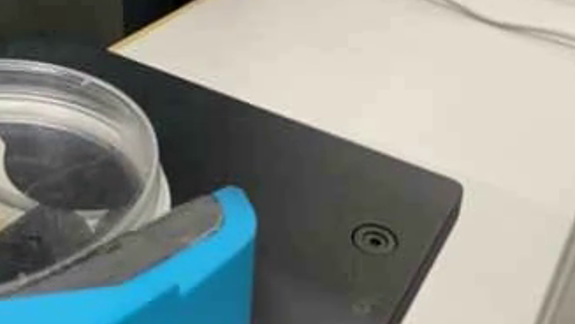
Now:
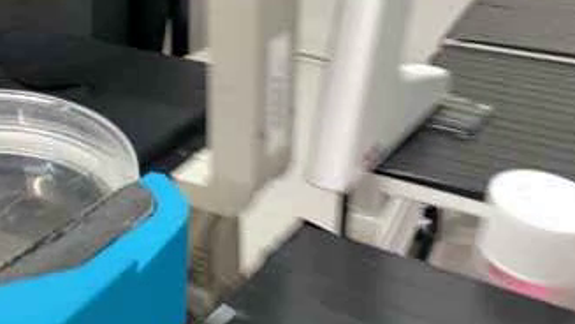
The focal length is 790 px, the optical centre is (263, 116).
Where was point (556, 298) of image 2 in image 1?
out of view
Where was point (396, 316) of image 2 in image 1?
out of view
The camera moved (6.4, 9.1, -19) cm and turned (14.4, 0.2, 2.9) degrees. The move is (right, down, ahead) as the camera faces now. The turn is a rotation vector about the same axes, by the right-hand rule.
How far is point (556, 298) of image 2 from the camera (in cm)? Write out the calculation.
In image 1: out of view, so can't triangulate
Estimated depth ≈ 28.0 cm
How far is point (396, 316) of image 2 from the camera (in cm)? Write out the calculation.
In image 1: out of view, so can't triangulate
Estimated depth ≈ 25.9 cm
